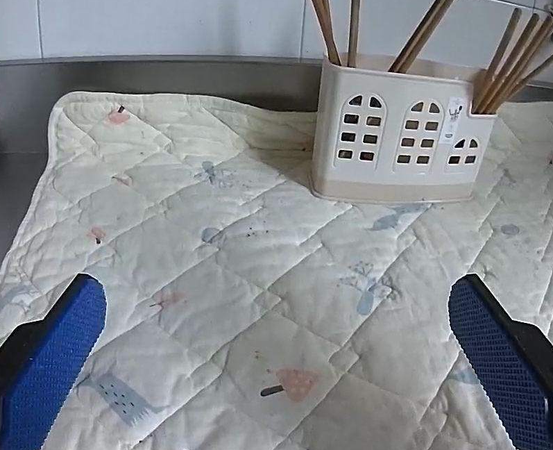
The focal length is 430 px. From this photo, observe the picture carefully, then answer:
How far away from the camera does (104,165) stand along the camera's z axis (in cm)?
46.4

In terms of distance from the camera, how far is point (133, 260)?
347mm

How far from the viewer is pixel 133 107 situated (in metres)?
0.465

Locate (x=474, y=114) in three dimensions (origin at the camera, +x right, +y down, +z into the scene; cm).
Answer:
(20.5, -10.9, 39.8)

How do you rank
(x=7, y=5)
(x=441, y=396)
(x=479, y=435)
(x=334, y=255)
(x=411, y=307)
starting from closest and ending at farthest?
(x=479, y=435) < (x=441, y=396) < (x=411, y=307) < (x=334, y=255) < (x=7, y=5)

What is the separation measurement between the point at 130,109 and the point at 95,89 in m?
0.056

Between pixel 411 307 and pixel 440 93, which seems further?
pixel 440 93

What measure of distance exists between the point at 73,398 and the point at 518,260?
0.393 metres

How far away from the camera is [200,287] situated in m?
0.329

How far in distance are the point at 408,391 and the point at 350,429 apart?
0.163ft

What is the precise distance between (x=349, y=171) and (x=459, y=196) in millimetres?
141

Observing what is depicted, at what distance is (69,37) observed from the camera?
0.441m

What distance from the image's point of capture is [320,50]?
0.485 m

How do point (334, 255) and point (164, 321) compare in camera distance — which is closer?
point (164, 321)

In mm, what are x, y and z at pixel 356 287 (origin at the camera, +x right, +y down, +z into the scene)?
(65, 52, 341)

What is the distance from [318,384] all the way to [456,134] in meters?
0.288

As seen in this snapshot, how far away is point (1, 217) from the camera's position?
1.270 feet

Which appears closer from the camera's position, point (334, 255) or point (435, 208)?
point (334, 255)

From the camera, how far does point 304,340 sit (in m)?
0.295

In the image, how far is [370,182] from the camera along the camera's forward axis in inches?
17.16

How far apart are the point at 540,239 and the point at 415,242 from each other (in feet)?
0.498

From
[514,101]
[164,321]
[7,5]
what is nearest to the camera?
[164,321]

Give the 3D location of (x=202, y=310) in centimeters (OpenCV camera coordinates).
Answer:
(-5.4, 6.4, 31.1)
